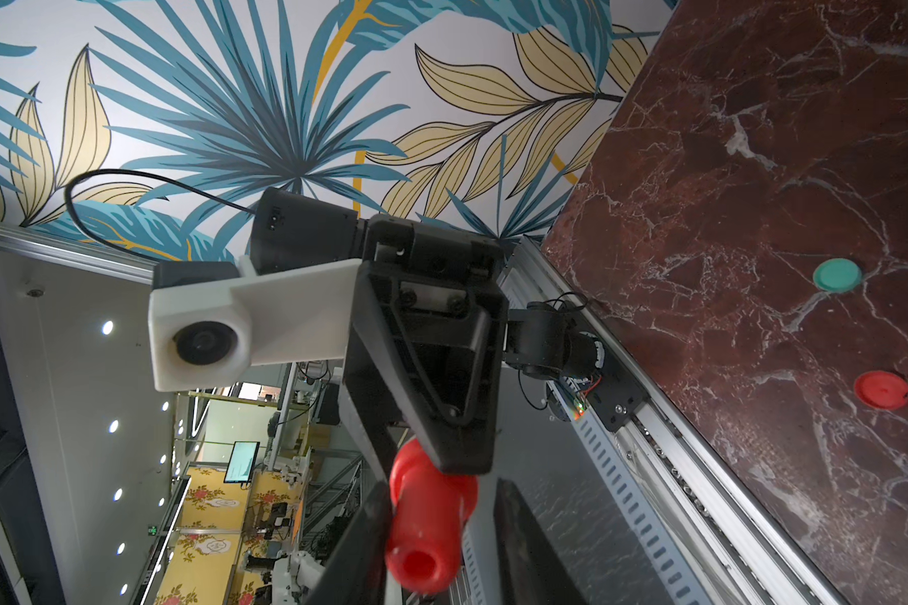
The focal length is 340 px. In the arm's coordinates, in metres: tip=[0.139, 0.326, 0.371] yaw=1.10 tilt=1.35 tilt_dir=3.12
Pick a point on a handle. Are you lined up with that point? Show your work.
Handle: pixel (424, 530)
Where the gripper would land if lowered vertically: (461, 499)
Error right in the image ≈ 0.013 m, ignoring height (the point only appears left of the landing spot because of the viewpoint)
Error up in the image ≈ -0.008 m
Image right, in the arm's axes = (cos(yaw), sin(yaw)) = (cos(1.10), sin(1.10)) = (0.454, 0.891)
Image up, in the arm's axes = (-sin(yaw), cos(yaw)) = (-0.891, 0.454)
Move = error right × image right + error up × image up = 0.013 × (0.454, 0.891) + (-0.008) × (-0.891, 0.454) = (0.013, 0.008) m
Goal = tip + move = (0.139, 0.326) + (0.013, 0.008) = (0.152, 0.334) m
Distance to move = √(0.013² + 0.008²) = 0.015 m
Lined up (within 0.02 m)? 0.015 < 0.02, so yes
